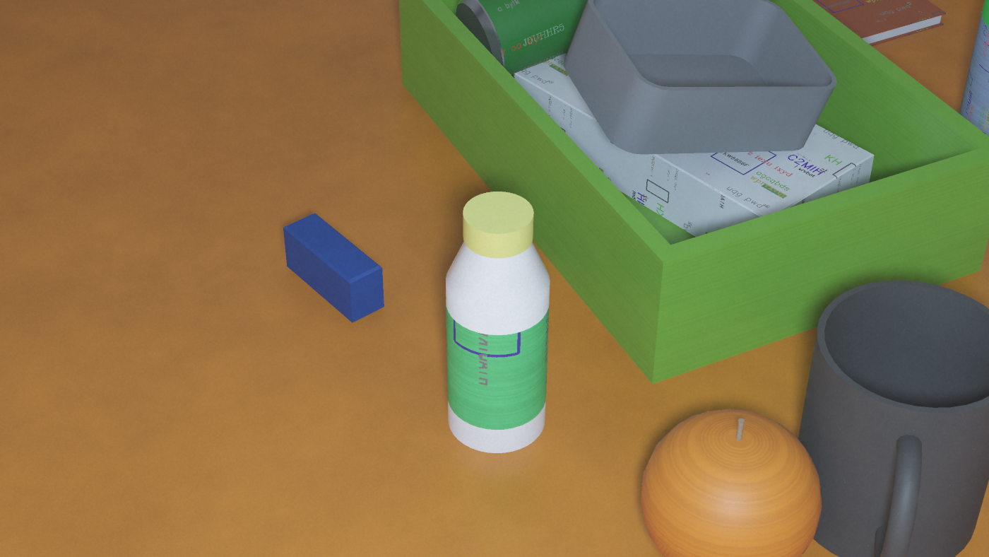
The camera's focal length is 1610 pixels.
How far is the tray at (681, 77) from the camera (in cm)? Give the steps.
True size: about 14.0 cm
Edge pixels: (569, 77), (835, 77)
Apparent size = 835 - 569 = 266 px
Distance = focal length * true size / apparent size = 1610 * 14.0 / 266 = 84.7 cm
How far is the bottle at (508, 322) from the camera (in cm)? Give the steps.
True size: about 4.5 cm
Edge pixels: (446, 322), (548, 322)
Apparent size = 548 - 446 = 102 px
Distance = focal length * true size / apparent size = 1610 * 4.5 / 102 = 71.0 cm
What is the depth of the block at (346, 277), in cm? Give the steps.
True size: about 6.5 cm
Edge pixels: (287, 226), (381, 307)
Apparent size = sqrt((381 - 287)^2 + (307 - 226)^2) = 124 px
Distance = focal length * true size / apparent size = 1610 * 6.5 / 124 = 84.4 cm
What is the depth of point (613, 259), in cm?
77.8
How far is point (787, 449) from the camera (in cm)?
65.2
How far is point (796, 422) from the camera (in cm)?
75.7
